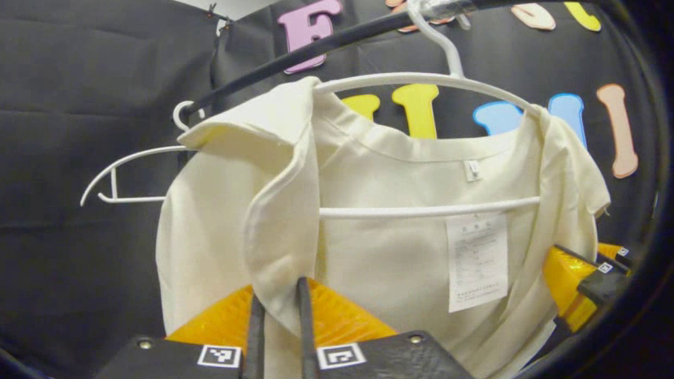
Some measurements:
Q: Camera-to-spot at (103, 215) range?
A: 51.2 centimetres
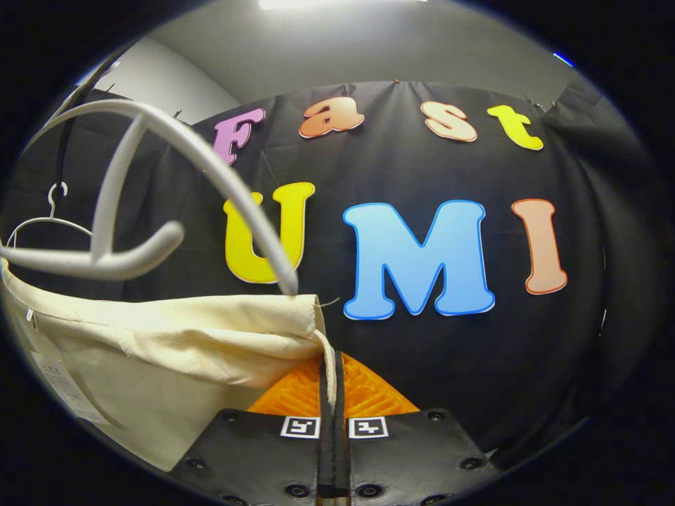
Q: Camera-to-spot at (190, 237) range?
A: 62.5 centimetres
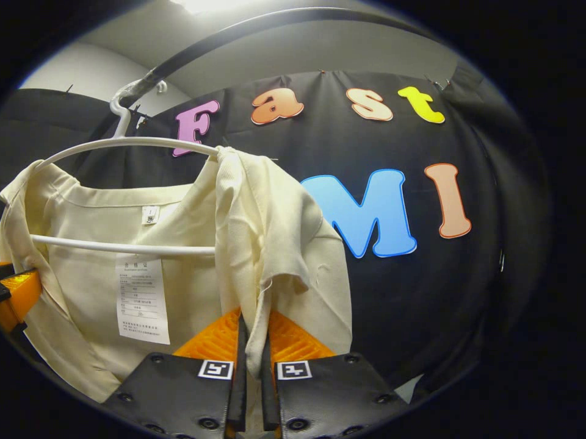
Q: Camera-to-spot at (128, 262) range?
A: 15.6 centimetres
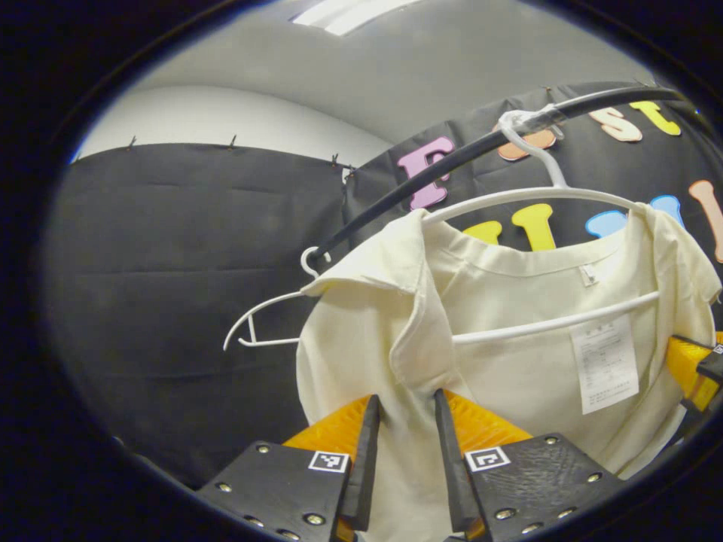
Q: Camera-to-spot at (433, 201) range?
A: 75.5 centimetres
